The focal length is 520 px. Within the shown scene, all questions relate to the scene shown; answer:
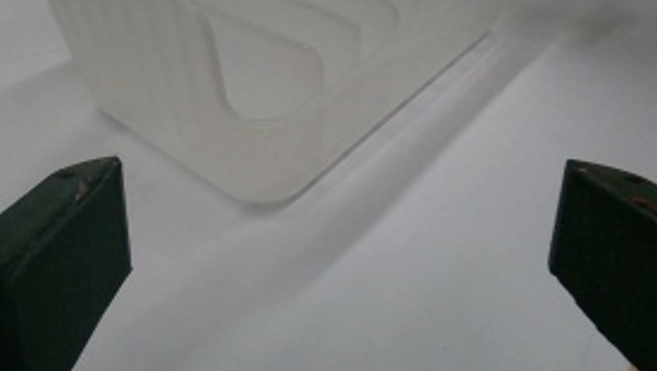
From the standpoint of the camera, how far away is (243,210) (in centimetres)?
20.9

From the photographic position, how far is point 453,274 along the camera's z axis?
192mm

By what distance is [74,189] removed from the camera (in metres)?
0.081

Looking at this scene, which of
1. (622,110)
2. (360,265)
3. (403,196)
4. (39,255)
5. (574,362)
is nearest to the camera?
(39,255)

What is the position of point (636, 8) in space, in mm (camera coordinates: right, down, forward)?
(203, -118, 349)

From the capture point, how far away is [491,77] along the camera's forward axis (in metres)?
0.285

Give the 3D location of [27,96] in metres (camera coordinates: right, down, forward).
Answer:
(-0.160, -0.047, 0.260)

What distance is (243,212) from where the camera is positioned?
0.684 feet

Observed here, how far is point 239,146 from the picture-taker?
18.3 cm

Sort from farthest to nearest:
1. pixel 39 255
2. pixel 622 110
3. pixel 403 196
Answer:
pixel 622 110 > pixel 403 196 > pixel 39 255

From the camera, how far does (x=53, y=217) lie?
0.073m

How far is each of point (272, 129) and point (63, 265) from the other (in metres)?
0.109

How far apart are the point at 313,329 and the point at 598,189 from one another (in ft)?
0.365

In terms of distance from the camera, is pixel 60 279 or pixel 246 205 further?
pixel 246 205

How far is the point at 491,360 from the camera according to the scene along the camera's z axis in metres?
0.169

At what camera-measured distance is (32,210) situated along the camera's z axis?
0.074 meters

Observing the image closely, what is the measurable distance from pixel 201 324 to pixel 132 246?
0.045m

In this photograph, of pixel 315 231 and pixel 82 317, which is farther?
pixel 315 231

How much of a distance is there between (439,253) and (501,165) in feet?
0.200

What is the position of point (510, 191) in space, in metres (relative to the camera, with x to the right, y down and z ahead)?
(0.076, 0.002, 0.223)

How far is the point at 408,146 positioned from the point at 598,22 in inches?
7.24

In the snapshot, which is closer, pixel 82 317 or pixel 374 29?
pixel 82 317
